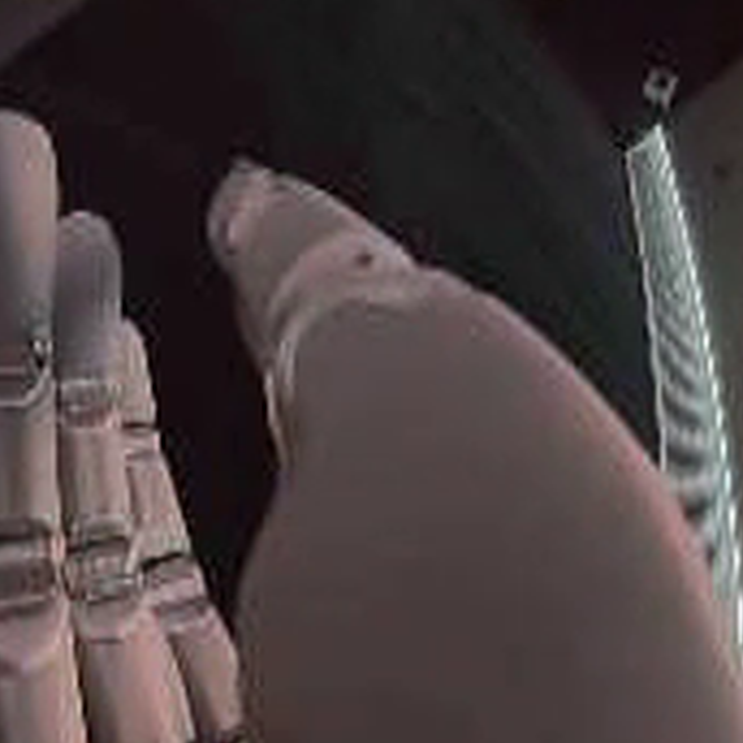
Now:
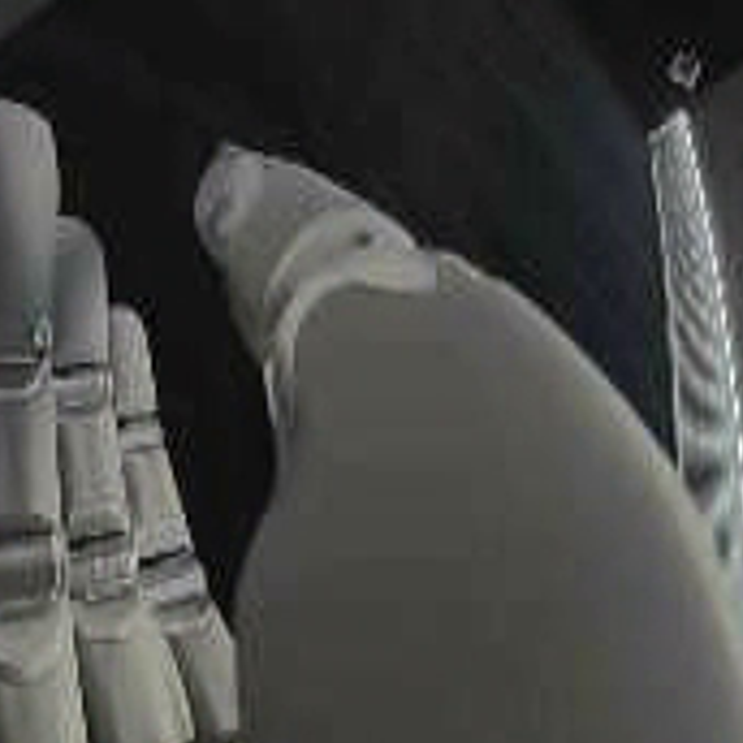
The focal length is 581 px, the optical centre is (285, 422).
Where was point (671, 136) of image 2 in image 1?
[647, 154]
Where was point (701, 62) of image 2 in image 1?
[676, 78]
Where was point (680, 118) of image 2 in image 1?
[656, 136]
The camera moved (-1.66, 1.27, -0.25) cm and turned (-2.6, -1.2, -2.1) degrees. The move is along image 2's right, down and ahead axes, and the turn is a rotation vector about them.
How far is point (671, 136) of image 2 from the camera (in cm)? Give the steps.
In image 1: (647, 154)
Lens distortion: too large to triangulate
Depth by eye ~ 245.3 cm
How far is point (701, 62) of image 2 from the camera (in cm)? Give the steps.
In image 1: (676, 78)
Lens distortion: too large to triangulate
Depth by eye ~ 224.4 cm
